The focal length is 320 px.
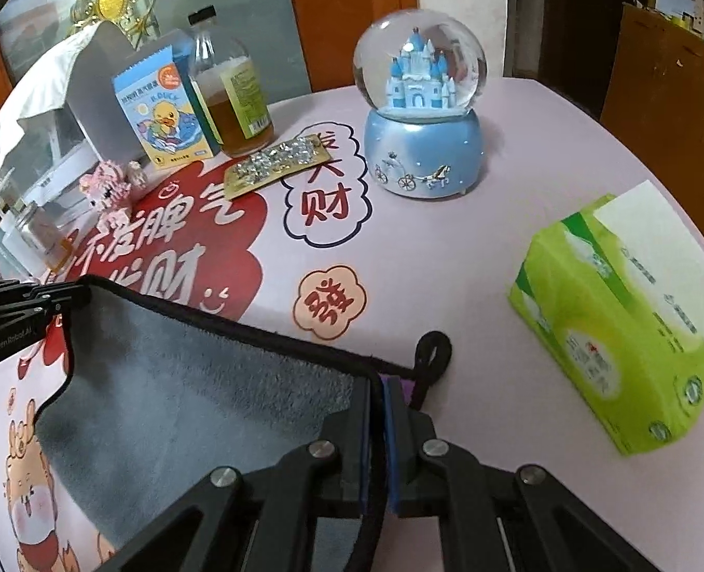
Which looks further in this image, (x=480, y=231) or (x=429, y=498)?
(x=480, y=231)

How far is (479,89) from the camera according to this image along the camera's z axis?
0.618 feet

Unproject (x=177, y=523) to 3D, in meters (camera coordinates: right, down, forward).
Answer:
(-0.039, 0.050, 0.046)

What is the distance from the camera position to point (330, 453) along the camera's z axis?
7.1 centimetres

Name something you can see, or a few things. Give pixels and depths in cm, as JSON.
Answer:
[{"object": "towel", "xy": [193, 387], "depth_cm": 17.8}, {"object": "green tissue pack", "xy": [627, 324], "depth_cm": 10.3}]

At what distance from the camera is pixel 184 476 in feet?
0.478

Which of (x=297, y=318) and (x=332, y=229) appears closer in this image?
(x=297, y=318)

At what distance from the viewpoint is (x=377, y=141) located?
227 mm

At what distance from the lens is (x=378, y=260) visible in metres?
0.227

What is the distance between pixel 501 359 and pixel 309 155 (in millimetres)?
269

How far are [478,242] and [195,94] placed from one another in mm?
365

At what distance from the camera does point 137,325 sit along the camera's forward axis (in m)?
0.213

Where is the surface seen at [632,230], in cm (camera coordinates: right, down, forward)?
(15.5, -3.4, 12.3)

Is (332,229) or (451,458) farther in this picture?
(332,229)

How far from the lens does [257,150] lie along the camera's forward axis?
1.176ft

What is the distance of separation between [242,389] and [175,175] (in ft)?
1.151

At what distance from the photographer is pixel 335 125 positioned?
0.364 m

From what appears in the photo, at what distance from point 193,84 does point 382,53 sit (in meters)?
0.231
